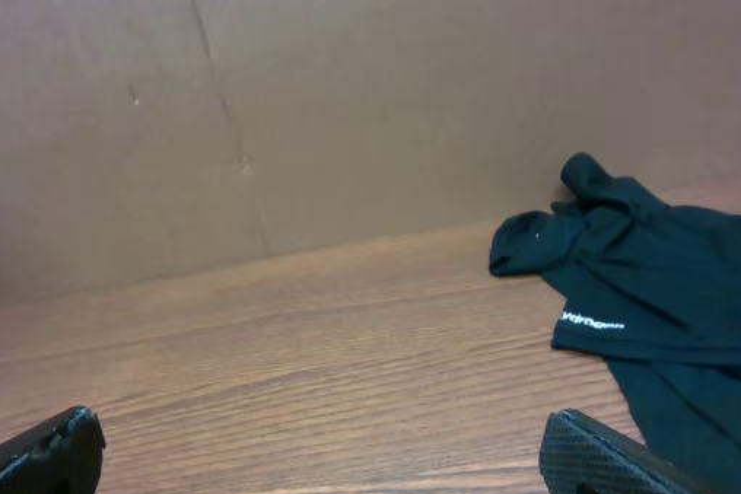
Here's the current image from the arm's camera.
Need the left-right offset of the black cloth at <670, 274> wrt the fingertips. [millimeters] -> right by 281
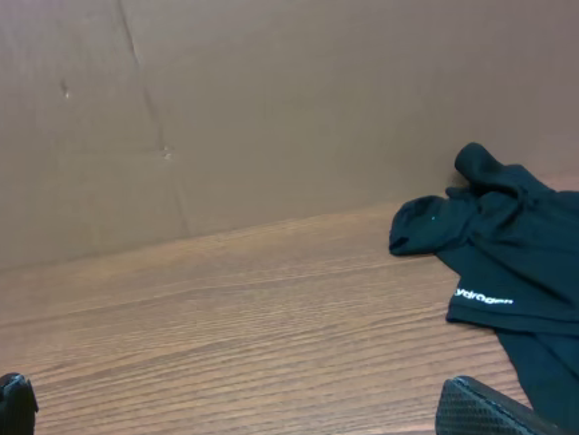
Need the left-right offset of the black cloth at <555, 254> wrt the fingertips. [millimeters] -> right by 281
